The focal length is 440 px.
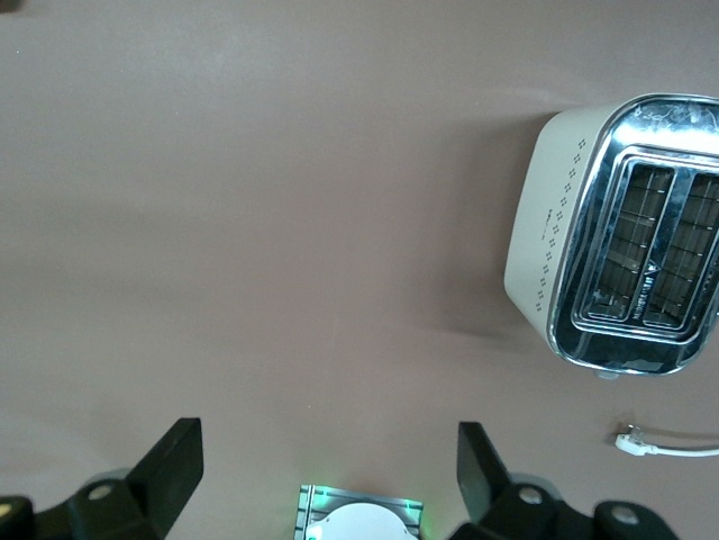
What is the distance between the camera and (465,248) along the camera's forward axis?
0.567 m

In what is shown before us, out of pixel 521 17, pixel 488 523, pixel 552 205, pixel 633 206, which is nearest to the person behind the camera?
pixel 488 523

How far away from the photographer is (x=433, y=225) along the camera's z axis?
56.1 cm

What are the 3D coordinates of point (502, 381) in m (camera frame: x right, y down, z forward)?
(0.201, 0.157, 0.620)

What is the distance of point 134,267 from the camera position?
59.4 centimetres

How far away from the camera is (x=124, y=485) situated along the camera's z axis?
0.111 meters

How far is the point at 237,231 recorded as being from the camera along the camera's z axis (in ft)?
1.882

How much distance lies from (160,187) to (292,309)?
0.773ft

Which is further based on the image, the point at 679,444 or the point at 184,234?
the point at 679,444

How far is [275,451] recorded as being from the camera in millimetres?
671

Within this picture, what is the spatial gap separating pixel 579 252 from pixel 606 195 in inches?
2.09

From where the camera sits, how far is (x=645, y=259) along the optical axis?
38.4 cm

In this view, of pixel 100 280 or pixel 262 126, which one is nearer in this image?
pixel 262 126

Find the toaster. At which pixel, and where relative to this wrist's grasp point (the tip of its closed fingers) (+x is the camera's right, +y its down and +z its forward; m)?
(619, 226), offset (0.255, -0.103, 0.245)

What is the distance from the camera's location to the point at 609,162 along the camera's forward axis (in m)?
0.358

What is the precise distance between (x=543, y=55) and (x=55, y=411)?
33.27 inches

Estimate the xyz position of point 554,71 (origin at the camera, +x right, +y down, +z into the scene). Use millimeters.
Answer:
(224, -234, 504)

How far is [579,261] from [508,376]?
0.921ft
